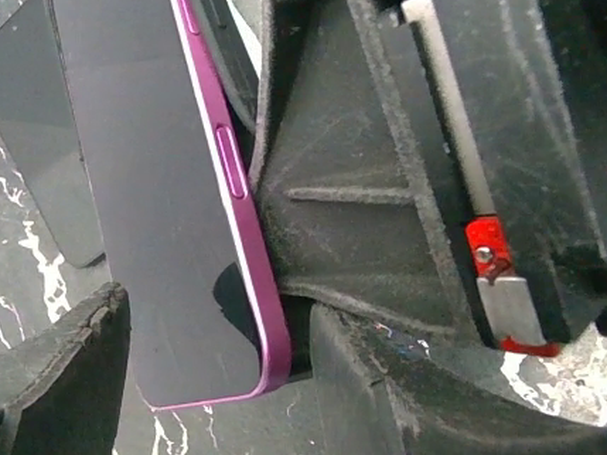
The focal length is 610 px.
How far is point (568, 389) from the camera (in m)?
0.243
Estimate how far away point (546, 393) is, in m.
0.246
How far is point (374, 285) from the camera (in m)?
0.112
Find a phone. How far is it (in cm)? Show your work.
Pixel: (14, 63)
Edges: (6, 22), (57, 246)
Apparent span = sqrt((57 - 6)**2 + (246 - 22)**2) = 230 px
Actual span ~ 13.2 cm
Depth = focal length * actual span / apparent span = 610 * 13.2 / 230 = 35.0 cm
